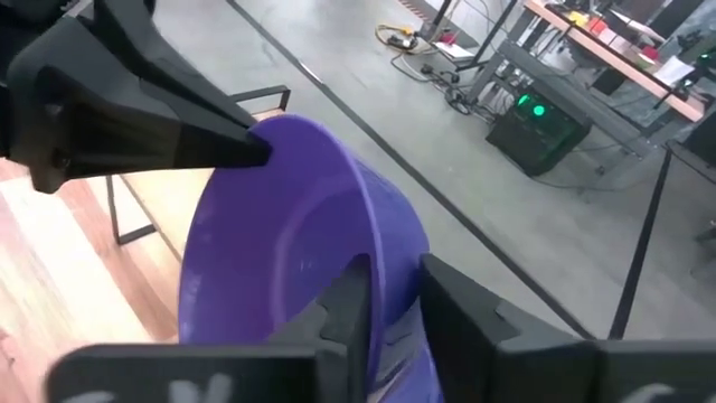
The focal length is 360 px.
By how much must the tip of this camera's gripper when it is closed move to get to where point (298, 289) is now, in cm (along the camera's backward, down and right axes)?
(-5.0, 1.9, -3.7)

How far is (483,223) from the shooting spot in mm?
2140

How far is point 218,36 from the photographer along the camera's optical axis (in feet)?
8.48

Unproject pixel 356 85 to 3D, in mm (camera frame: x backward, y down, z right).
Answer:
(-2750, -900, -21)

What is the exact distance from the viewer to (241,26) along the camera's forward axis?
2.77 meters

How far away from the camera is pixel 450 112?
2.95m

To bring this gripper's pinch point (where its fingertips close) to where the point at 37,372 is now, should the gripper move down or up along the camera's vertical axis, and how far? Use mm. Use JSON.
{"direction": "down", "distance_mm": 136}

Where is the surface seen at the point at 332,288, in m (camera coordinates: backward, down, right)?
(-0.082, 0.019, -0.006)

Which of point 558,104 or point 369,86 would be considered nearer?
point 558,104

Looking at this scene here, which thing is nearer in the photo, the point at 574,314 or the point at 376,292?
the point at 376,292

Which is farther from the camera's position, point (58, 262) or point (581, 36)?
point (581, 36)

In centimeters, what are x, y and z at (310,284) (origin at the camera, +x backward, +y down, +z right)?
(-15.5, 3.5, -2.1)

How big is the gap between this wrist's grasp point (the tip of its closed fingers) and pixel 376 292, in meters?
0.02

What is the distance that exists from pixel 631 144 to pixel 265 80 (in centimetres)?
264.9

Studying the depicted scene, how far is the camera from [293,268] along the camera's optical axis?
0.16 metres

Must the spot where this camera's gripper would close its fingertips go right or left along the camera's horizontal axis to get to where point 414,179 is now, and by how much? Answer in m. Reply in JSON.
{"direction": "right", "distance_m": 0.327}

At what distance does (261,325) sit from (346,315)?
0.11 metres

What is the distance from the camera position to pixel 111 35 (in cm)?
12.8

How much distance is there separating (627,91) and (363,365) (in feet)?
11.28

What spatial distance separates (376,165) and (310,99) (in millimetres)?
688

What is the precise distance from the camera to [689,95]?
6.938 ft

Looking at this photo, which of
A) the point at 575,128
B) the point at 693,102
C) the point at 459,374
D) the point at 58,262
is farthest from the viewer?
the point at 575,128

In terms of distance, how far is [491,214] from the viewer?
7.291 ft

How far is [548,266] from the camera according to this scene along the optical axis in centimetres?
206.6

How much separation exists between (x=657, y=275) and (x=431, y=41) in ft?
9.04

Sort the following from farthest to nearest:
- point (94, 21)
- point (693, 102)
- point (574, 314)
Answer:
point (693, 102) → point (574, 314) → point (94, 21)

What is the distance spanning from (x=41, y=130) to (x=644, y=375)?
0.15 m
